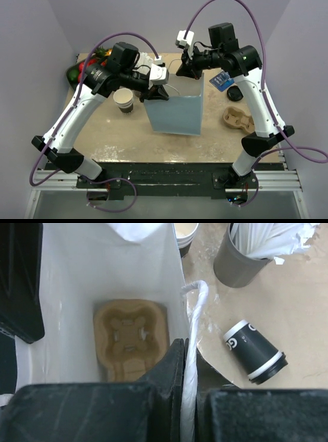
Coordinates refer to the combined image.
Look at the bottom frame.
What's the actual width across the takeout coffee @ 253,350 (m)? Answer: Probably around 0.071 meters.
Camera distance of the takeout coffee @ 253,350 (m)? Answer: It's 0.455 meters away.
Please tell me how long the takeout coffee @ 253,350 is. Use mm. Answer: I'd put the takeout coffee @ 253,350 at 120 millimeters.
